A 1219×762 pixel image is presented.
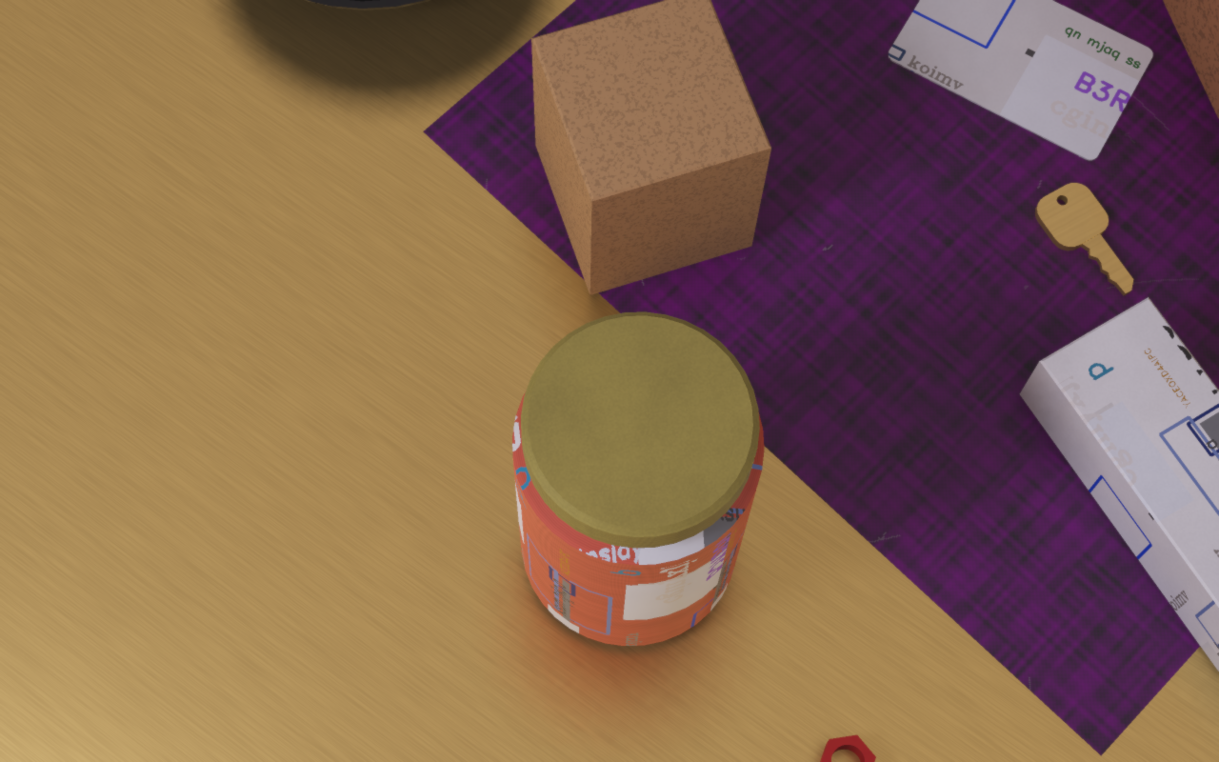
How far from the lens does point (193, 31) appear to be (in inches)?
28.97

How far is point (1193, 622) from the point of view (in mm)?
653

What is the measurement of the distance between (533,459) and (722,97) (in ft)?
0.522

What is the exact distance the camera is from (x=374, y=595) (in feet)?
2.168

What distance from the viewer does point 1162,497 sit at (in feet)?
2.106

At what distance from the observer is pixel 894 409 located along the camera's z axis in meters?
0.687

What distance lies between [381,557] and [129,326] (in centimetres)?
12.4

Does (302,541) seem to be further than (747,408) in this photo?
Yes

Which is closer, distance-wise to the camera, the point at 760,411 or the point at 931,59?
the point at 760,411

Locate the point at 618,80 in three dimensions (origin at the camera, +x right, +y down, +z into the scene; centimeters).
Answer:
(0.3, -9.8, 64.3)

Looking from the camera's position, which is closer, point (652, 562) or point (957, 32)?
point (652, 562)

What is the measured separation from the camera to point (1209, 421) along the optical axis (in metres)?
0.652

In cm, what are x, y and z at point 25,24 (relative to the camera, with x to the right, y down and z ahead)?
(-21.8, -13.3, 73.6)

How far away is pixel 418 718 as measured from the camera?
646 millimetres

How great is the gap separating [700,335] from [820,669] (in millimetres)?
150

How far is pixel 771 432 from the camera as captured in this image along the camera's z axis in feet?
2.241

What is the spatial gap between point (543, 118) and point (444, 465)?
0.407ft
